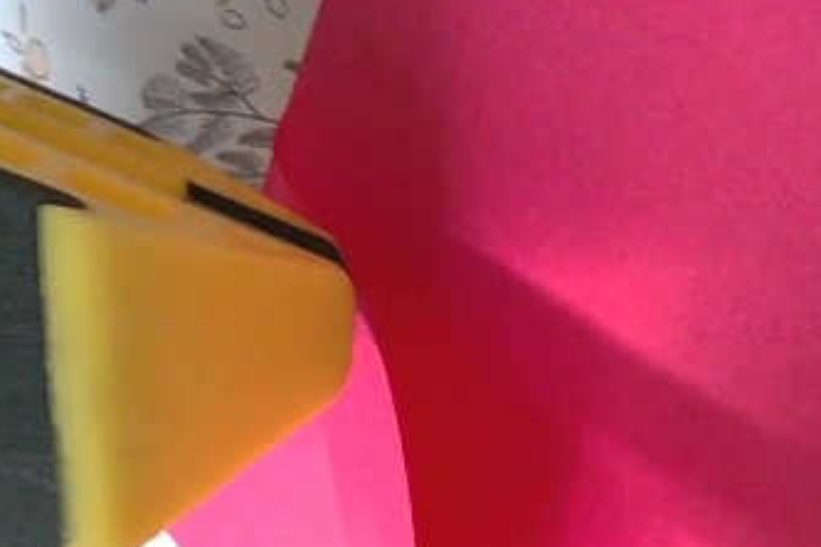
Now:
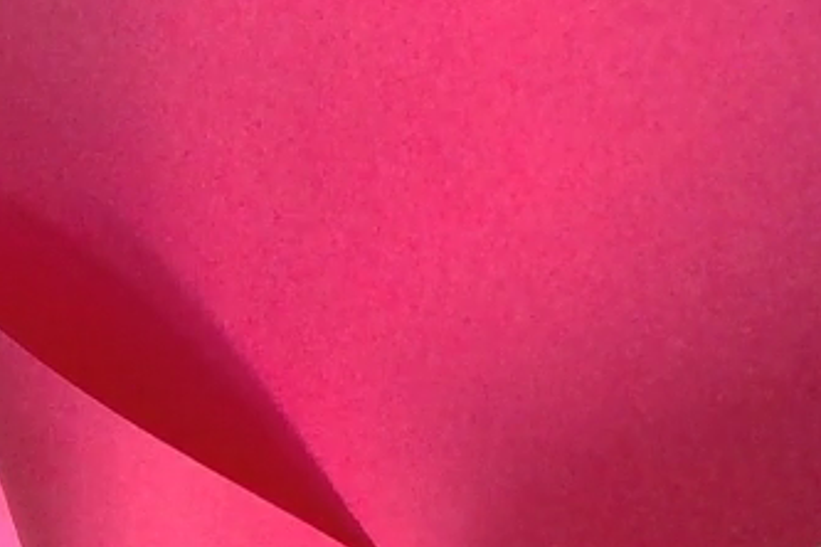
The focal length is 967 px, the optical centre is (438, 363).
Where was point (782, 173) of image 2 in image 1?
out of view
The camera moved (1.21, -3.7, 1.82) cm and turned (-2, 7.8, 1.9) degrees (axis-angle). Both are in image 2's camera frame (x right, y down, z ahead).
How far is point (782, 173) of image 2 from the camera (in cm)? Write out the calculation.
Match in image 1: out of view, so can't triangulate
Depth by eye ≈ 6.3 cm
